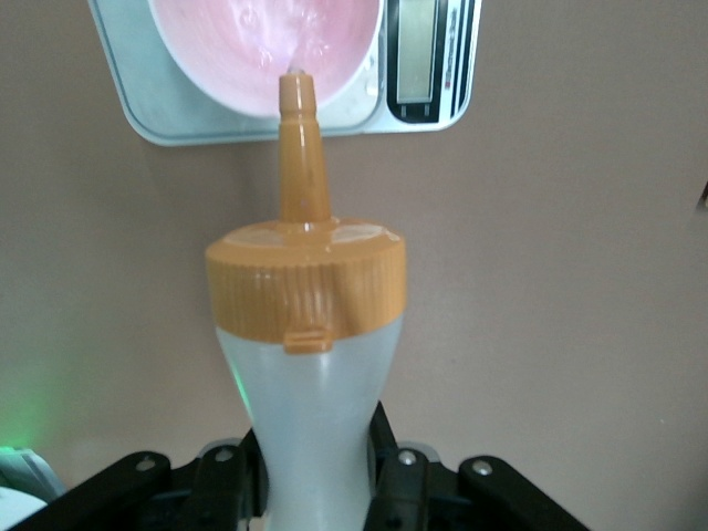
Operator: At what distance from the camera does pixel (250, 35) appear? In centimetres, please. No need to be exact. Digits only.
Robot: 20
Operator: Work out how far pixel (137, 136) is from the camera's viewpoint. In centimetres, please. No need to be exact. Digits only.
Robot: 28
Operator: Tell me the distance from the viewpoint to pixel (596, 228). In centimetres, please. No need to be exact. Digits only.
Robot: 34
